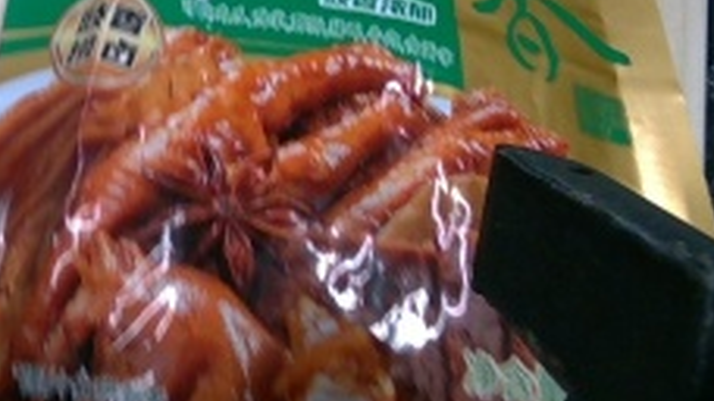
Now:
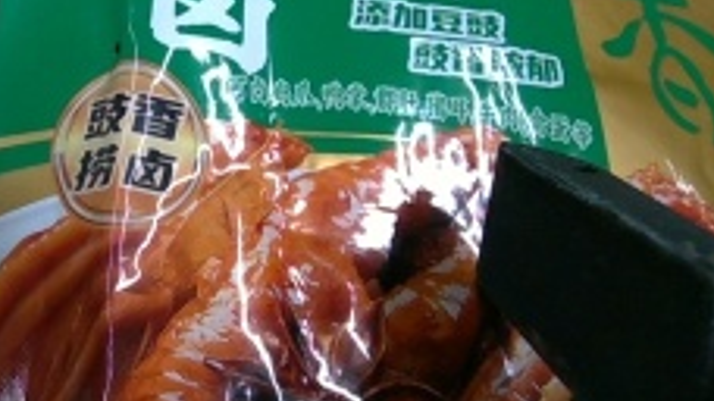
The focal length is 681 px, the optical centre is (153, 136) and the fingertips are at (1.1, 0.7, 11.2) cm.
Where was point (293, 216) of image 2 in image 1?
[220, 91]
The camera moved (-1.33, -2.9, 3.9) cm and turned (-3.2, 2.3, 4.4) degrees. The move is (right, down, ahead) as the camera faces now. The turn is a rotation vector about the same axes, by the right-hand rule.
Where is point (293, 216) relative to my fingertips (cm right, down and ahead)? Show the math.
Same point in image 1: (220, 91)
Lens distortion: small
Corrected for the turn = (220, 91) rotated by (3.2, -2.3, -4.4) degrees = (188, 49)
Parallax in y = 49 - 216 = -167 px
Pixels from centre = 49 - 136 = -87 px
Depth = (focal length * move down - pixels from centre * move ahead) / parallax = (681 * (-2.9) - (-87) * 3.9) / (-167) = (-1974.9 - (-339.3)) / (-167) = -1635.6 / (-167) = 9.8 cm
Right of the camera = (x - centre x) * depth / focal length = (293 - 153) * 9.8 / 681 = 2.0 cm
Down from the camera = (y - centre y) * depth / focal length = (216 - 136) * 9.8 / 681 = 1.2 cm
Offset = (right, down, depth) - fingertips = (2.0, 1.2, 9.8) - (1.1, 0.7, 11.2) = (0.9, 0.5, -1.4) cm
Between the fingers? yes
